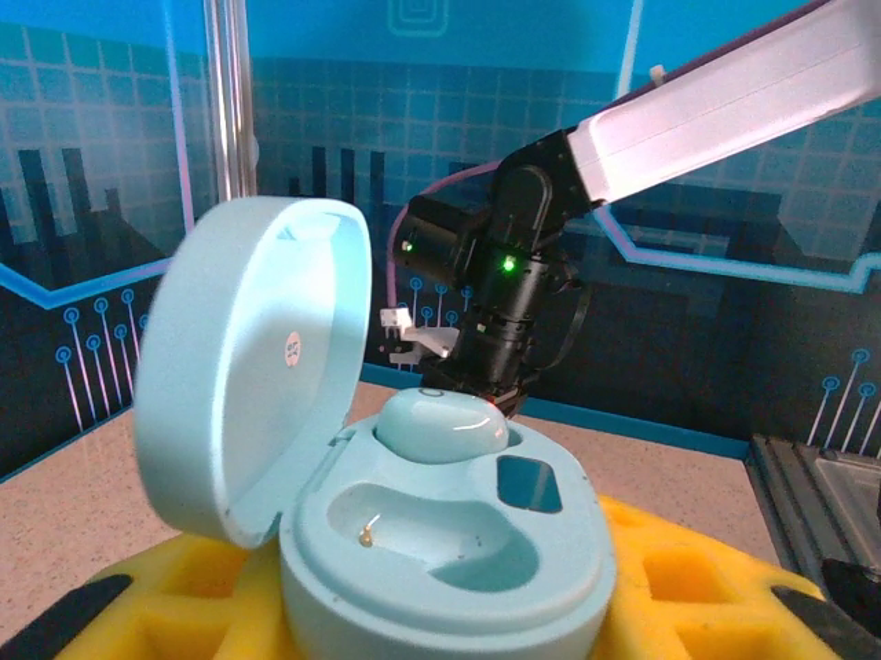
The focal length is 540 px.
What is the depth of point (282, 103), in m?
0.711
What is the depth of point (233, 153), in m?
0.731
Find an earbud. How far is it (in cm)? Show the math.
Pixel: (435, 426)
Opposite edges: (377, 421), (509, 434)
Apparent span = sqrt((509 - 377)^2 + (434 - 421)^2) = 133 px
Actual span ≈ 2.2 cm
Depth = focal length * actual span / apparent span = 540 * 2.2 / 133 = 8.9 cm
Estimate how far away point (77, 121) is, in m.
0.543
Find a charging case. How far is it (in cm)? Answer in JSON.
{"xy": [442, 532], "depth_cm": 7.3}
